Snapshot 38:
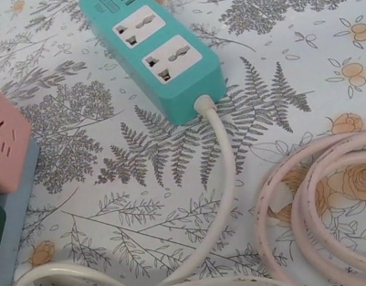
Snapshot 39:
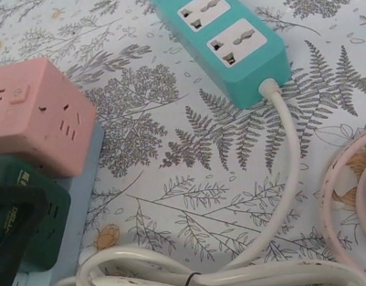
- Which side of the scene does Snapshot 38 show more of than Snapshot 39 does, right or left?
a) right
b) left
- a
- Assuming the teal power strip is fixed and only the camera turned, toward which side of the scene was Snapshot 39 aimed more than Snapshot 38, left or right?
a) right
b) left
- b
